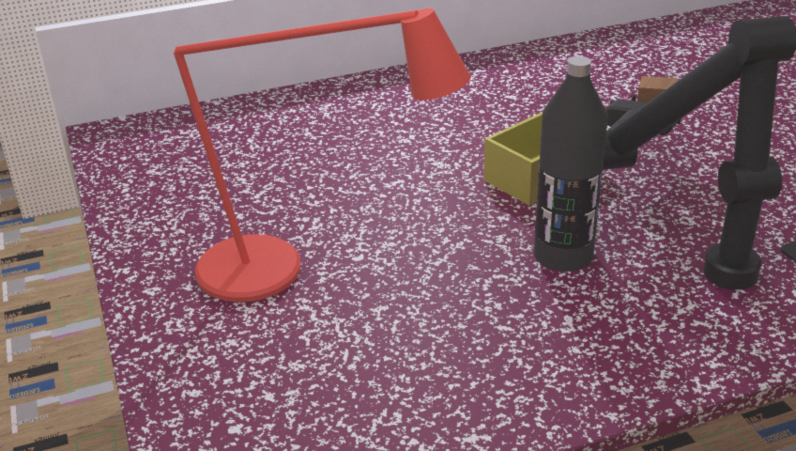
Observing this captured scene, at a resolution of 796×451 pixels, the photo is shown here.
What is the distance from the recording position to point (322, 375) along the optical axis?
1.261 m

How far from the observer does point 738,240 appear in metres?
1.350

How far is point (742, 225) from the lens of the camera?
133.7 centimetres

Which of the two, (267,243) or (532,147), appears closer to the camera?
(267,243)

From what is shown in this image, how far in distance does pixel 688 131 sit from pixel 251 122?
79.6 cm

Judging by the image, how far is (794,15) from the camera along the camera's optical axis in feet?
7.154

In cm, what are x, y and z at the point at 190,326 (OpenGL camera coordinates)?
(-28.4, -13.8, -134.9)

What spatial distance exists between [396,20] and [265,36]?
178 millimetres

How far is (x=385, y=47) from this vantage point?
6.534 feet

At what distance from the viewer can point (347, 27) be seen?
45.76 inches

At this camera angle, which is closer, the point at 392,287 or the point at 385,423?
the point at 385,423

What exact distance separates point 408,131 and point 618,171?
38.4 centimetres

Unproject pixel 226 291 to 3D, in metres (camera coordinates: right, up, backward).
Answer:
(-0.240, -0.093, -1.382)

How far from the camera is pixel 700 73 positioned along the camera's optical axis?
129.3 centimetres

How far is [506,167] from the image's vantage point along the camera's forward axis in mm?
1583

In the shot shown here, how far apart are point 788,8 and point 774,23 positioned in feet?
3.592

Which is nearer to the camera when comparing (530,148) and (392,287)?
(392,287)

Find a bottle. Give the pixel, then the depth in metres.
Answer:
(570, 171), 1.335 metres
